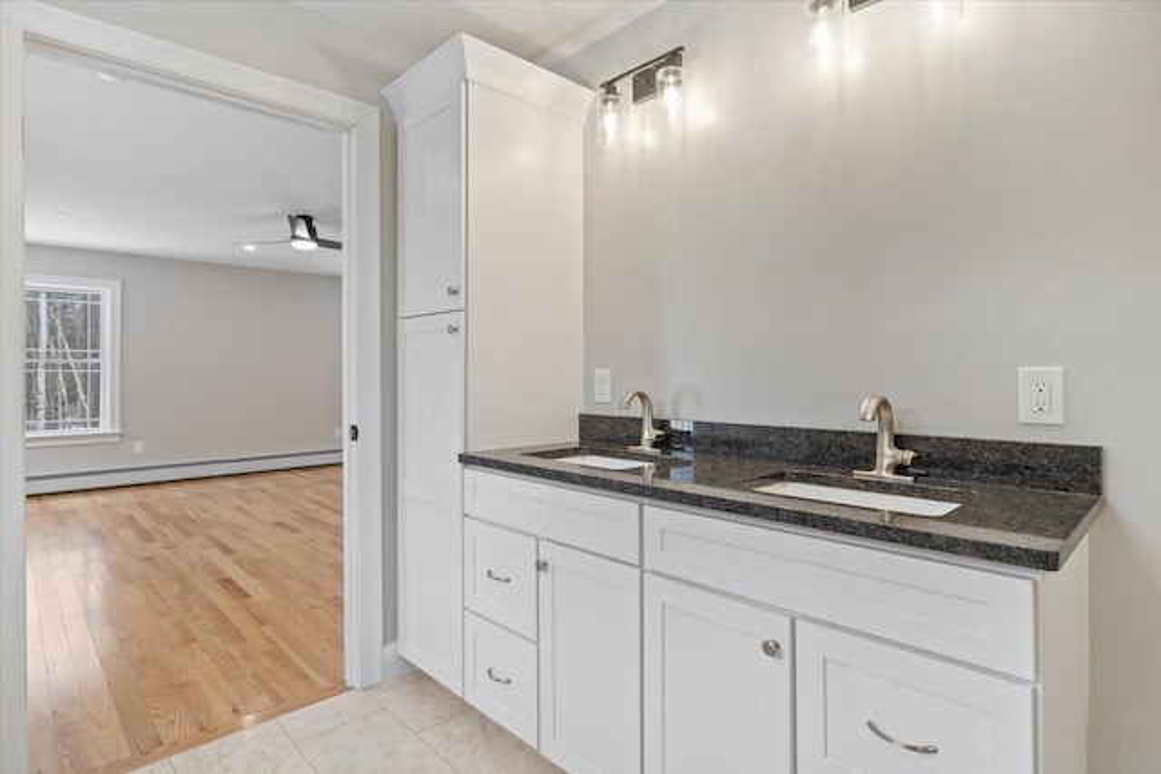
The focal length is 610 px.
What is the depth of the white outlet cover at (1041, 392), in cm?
130.1
